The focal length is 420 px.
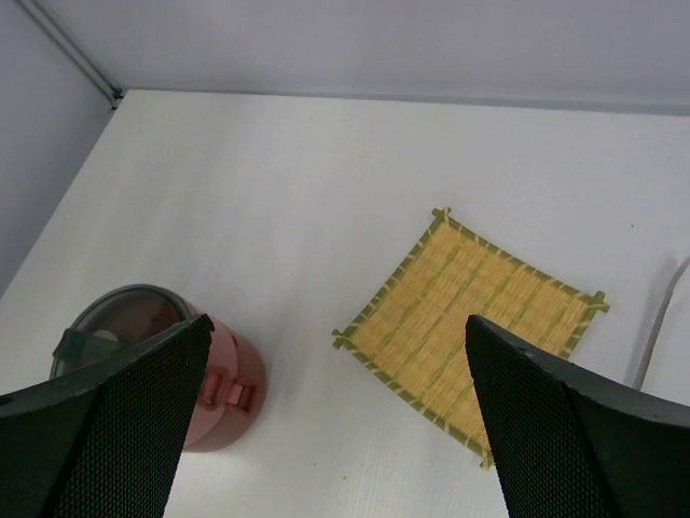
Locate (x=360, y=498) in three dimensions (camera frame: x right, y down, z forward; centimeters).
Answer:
(1.6, 24.7, 44.0)

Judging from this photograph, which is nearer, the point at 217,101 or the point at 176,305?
the point at 176,305

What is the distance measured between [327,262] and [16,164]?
0.602 meters

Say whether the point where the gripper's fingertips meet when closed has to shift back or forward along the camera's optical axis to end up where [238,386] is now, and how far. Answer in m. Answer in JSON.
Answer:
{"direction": "forward", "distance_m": 0.258}

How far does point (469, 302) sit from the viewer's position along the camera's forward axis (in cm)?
49.7

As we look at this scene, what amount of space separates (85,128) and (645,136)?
964mm

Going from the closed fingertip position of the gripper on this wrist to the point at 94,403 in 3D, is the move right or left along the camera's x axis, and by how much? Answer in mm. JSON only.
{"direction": "left", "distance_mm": 44}

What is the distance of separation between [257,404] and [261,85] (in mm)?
542

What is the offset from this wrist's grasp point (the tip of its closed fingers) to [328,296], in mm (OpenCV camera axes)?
(-18, 23, 398)

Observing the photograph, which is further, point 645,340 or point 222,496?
point 222,496

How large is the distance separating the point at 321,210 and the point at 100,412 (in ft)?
1.757

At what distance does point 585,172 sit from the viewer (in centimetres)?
54.0

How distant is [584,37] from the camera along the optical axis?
1.674 feet

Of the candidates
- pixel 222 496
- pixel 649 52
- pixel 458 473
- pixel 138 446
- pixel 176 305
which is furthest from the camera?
pixel 649 52

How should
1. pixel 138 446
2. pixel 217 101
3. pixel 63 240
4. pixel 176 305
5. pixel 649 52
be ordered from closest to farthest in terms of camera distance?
pixel 138 446, pixel 176 305, pixel 649 52, pixel 63 240, pixel 217 101

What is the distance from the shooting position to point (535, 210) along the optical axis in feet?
1.747

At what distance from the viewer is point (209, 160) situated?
703mm

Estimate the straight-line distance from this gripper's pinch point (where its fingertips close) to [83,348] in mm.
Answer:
337

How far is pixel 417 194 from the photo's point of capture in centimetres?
58.2

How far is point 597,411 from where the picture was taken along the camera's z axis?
0.073m

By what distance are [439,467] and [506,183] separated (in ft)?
1.178

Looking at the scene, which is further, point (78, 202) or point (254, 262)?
point (78, 202)

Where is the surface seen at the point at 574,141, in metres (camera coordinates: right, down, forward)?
(0.308, -0.162, 0.563)

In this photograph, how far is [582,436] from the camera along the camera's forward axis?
0.077m

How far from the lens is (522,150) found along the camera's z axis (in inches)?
22.64

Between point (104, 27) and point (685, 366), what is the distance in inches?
38.06

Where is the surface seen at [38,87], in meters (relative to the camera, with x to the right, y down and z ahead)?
(-0.547, -0.311, 0.745)
